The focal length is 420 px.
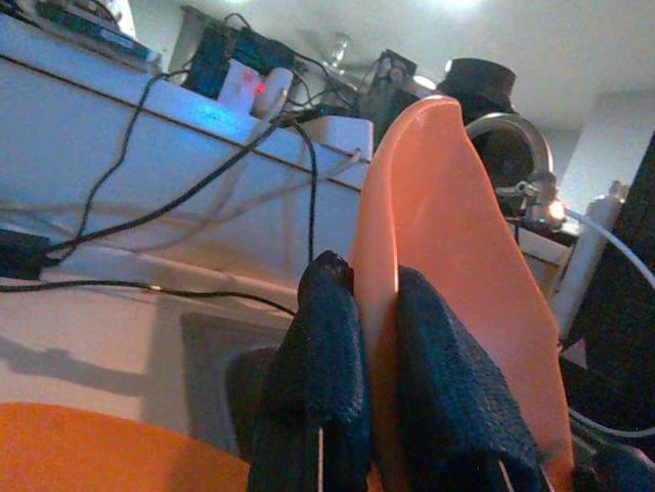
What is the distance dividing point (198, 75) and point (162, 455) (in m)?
0.453

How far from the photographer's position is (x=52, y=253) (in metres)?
0.453

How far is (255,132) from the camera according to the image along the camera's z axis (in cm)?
50.4

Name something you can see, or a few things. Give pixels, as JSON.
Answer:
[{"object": "plate", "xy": [450, 256]}]

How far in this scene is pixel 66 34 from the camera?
0.402 meters

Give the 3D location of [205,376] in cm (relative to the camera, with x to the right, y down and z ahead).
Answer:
(-11.0, 11.1, 37.6)

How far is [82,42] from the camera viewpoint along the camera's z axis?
408 mm

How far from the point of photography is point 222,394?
35.9 cm

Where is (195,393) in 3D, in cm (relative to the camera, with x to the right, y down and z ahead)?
(-10.8, 11.6, 34.5)

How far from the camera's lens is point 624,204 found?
23.40 inches

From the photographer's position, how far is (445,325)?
6.9 cm

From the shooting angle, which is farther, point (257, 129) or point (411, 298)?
point (257, 129)

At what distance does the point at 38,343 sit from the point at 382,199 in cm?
35.4

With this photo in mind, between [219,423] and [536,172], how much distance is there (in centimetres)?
36.9

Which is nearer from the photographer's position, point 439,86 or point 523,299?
point 523,299

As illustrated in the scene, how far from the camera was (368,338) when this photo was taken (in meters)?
0.074

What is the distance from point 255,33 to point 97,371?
44.8 centimetres
